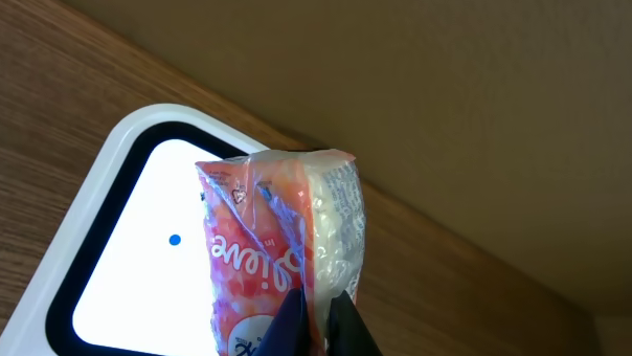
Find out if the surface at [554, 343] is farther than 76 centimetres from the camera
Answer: nope
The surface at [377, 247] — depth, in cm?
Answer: 30.8 centimetres from the camera.
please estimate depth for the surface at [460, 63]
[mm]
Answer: 205 millimetres, roughly.
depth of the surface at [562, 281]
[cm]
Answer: It's 48.9 centimetres away.
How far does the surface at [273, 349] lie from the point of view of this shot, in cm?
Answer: It's 6.1 centimetres away.
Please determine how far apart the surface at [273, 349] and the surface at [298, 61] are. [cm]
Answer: Just about 19.2 centimetres.
